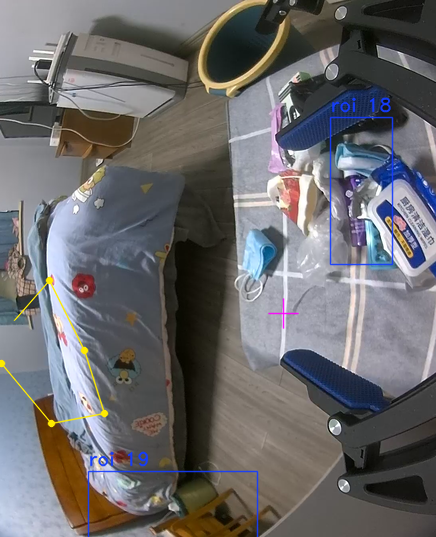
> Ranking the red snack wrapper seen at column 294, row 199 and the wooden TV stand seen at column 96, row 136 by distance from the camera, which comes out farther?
the wooden TV stand
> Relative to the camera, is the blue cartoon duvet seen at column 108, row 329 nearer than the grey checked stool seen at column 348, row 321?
no
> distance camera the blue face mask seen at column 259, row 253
38.3 cm
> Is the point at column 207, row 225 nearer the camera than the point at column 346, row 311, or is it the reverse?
the point at column 346, row 311
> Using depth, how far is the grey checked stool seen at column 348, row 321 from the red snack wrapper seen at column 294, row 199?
18.8 cm
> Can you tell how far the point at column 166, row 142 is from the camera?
106.7 cm
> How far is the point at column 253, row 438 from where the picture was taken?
79.7 cm
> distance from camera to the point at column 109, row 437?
79.8 cm
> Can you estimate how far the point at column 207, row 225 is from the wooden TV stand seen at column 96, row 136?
108.0 cm
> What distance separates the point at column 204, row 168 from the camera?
87.0 cm
